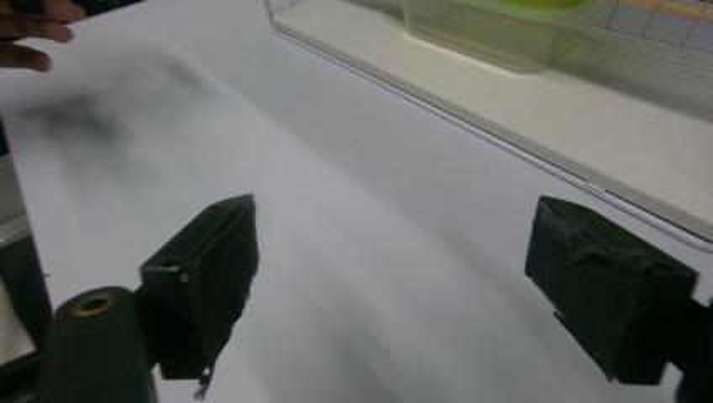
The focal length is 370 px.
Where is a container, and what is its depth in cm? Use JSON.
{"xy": [518, 34], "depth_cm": 23.9}
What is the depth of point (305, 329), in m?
0.166
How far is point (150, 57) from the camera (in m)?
0.369
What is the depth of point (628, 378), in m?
0.069
